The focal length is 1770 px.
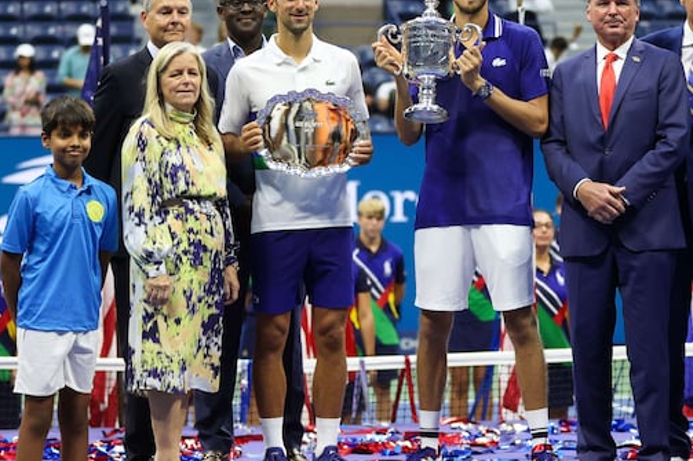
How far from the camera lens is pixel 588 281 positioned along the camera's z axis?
793cm

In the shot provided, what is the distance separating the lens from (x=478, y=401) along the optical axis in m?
13.5

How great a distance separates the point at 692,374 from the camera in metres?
12.7

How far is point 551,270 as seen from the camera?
13228 mm

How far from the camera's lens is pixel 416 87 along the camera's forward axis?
8051 mm

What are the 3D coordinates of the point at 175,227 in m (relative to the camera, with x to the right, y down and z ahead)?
(-0.76, -0.01, 7.84)

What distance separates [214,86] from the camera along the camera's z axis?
344 inches

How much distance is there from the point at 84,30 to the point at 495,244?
12.0m

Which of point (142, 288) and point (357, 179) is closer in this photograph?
point (142, 288)

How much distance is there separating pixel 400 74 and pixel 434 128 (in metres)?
0.45

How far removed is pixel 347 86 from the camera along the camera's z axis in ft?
27.1

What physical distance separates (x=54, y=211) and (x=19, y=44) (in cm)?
1449

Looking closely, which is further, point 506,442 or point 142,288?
point 506,442

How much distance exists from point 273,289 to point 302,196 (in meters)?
0.46

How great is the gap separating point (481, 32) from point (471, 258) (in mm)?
1050

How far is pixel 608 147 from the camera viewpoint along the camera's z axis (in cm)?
791

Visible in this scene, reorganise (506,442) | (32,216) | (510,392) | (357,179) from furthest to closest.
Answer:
1. (357,179)
2. (510,392)
3. (506,442)
4. (32,216)

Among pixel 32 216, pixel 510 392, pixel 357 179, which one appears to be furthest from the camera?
pixel 357 179

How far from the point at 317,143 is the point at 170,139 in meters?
0.65

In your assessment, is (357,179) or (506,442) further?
(357,179)

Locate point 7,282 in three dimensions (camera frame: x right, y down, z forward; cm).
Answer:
(-152, 23, 795)

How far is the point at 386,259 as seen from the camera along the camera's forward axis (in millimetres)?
14254

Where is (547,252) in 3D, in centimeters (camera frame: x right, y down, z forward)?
(151, 17, 1324)
